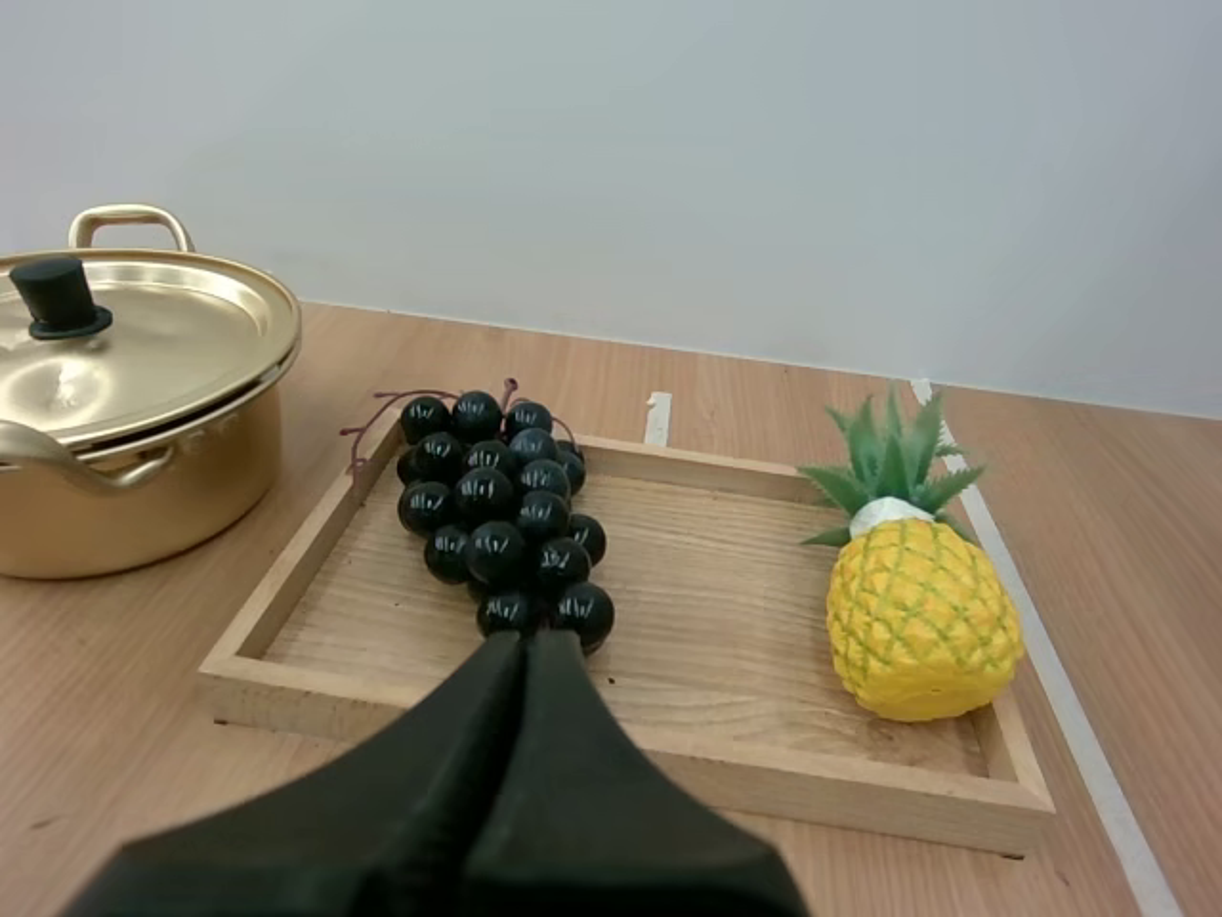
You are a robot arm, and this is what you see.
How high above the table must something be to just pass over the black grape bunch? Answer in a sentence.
Measured up from the table, the highest point of the black grape bunch is at 6cm.
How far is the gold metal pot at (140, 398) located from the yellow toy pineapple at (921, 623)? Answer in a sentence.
The yellow toy pineapple at (921, 623) lies at a distance from the gold metal pot at (140, 398) of about 27cm.
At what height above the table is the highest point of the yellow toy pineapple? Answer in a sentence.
The top of the yellow toy pineapple is 7cm above the table.
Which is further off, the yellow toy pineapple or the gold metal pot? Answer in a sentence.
Of the yellow toy pineapple and the gold metal pot, the more distant from the viewpoint is the gold metal pot.
